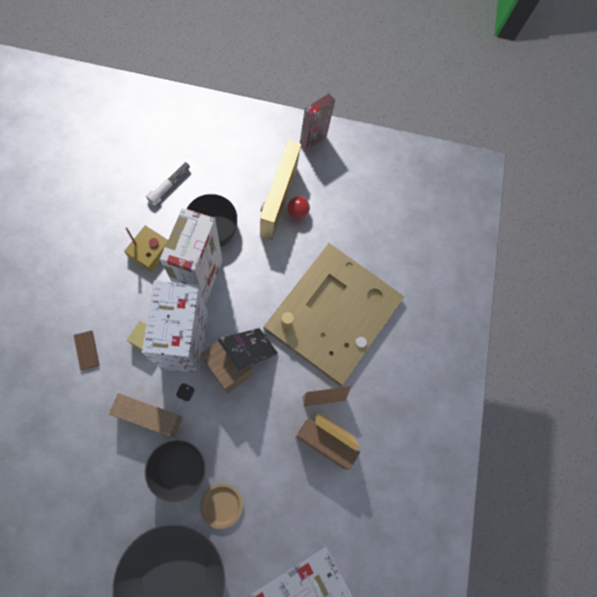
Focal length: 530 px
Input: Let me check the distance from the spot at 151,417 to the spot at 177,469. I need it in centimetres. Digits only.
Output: 10.2
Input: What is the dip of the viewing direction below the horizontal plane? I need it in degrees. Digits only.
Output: 73
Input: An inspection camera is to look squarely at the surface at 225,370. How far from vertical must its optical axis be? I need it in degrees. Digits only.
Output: 0
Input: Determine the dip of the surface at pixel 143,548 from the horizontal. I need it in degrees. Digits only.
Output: 53
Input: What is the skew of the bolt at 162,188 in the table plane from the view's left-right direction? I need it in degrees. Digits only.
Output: 51
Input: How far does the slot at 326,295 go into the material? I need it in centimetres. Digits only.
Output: 1.3
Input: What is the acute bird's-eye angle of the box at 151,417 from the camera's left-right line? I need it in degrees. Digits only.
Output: 19
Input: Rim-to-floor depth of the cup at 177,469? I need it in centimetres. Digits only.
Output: 6.3
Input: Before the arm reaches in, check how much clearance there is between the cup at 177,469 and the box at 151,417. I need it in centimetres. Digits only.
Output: 0.6
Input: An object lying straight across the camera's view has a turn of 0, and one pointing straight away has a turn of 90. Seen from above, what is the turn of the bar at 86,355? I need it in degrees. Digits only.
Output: 74
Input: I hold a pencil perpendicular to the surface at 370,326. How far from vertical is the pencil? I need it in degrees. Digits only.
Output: 0
